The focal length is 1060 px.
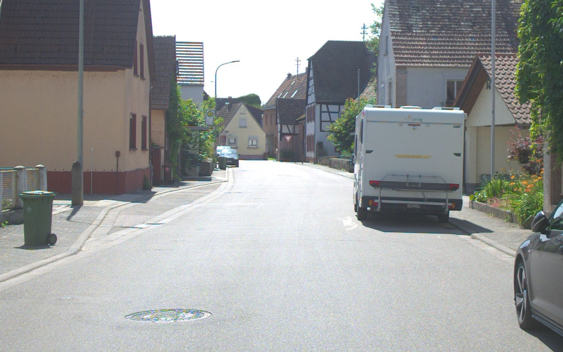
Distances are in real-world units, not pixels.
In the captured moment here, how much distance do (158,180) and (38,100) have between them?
271 inches

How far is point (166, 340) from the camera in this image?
870cm

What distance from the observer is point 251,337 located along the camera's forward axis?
29.0 feet

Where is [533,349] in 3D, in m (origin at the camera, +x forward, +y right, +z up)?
(8.58, 2.04, -1.39)

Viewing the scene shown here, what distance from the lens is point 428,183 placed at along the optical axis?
2340 cm

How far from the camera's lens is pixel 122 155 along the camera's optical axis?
37155 mm

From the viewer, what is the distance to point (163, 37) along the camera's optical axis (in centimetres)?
4263

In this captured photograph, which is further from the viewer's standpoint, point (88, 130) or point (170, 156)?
point (170, 156)

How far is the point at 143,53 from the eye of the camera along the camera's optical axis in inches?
1468

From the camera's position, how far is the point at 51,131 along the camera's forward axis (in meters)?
36.9

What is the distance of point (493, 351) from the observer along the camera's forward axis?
8370 millimetres

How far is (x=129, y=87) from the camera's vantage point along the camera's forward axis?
37.1 m

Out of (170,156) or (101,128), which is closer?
(101,128)

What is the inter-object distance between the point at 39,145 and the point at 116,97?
314 cm

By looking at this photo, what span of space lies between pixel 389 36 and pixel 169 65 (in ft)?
47.9

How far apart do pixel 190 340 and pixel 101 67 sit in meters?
28.9

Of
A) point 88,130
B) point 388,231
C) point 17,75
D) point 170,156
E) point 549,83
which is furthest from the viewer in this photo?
point 170,156

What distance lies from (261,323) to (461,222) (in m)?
16.4

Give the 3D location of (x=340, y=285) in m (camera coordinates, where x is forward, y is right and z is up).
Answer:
(12.57, 0.70, -1.30)

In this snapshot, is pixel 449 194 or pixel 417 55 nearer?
pixel 449 194

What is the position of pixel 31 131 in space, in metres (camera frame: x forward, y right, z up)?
(36.84, -8.71, 1.53)

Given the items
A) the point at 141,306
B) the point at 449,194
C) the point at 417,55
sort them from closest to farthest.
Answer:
1. the point at 141,306
2. the point at 449,194
3. the point at 417,55

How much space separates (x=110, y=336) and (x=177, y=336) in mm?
608
